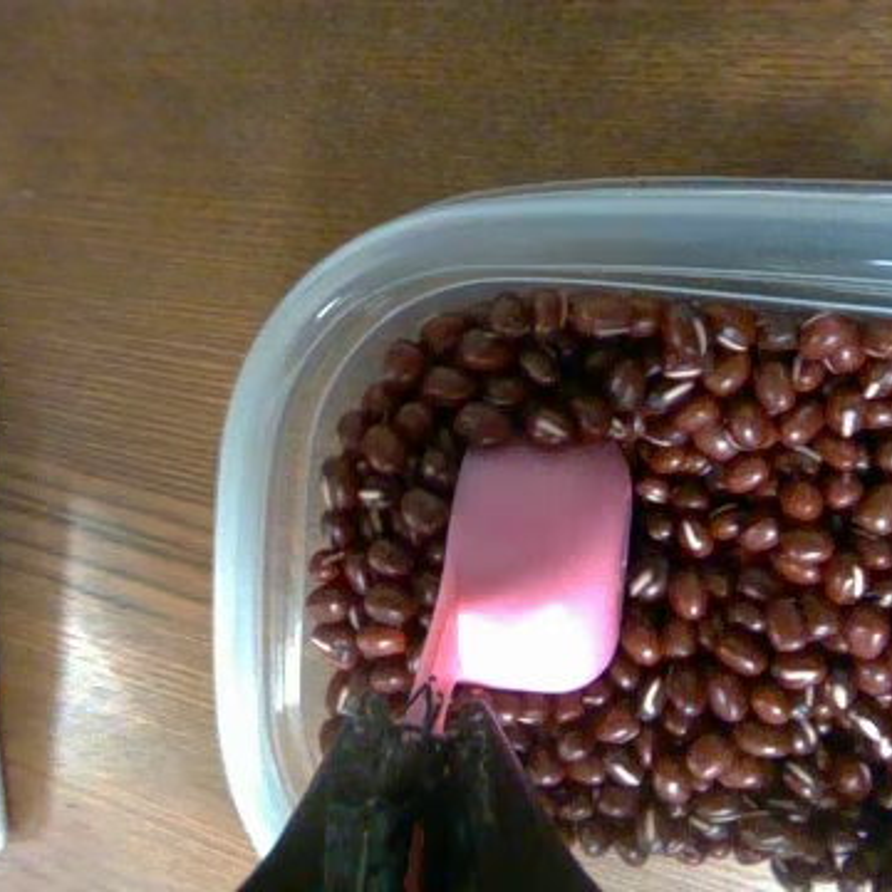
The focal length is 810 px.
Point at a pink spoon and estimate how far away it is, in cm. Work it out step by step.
Position in the image: (524, 635)
Edge pixels: (514, 689), (538, 450)
Size in the image = sqrt((538 - 514)**2 + (689 - 450)**2) = 240 px
Physical size ~ 3.5 cm
Distance = focal length * physical size / size in the image = 810 * 3.5 / 240 = 11.8 cm
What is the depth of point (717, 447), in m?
0.115
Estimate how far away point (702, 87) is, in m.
0.150
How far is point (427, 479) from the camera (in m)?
0.123
